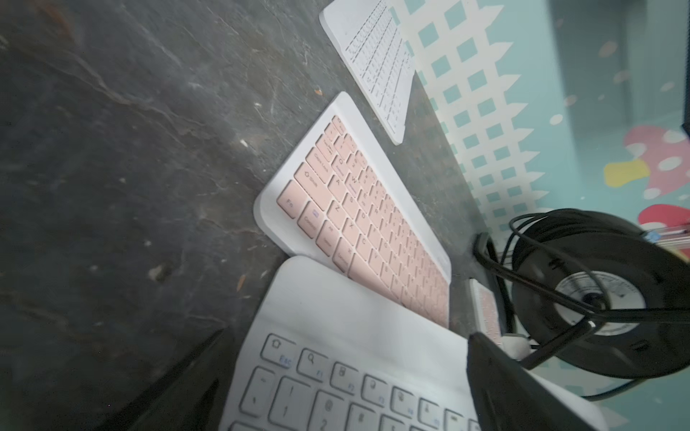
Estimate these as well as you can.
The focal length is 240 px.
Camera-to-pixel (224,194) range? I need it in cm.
The depth is 11 cm.
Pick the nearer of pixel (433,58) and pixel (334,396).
Pixel (334,396) is nearer the lens.
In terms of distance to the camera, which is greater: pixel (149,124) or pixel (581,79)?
Pixel (581,79), I'd say.
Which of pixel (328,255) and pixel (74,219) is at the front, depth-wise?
Looks like pixel (74,219).
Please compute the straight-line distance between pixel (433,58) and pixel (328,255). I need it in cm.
Estimated: 48 cm.
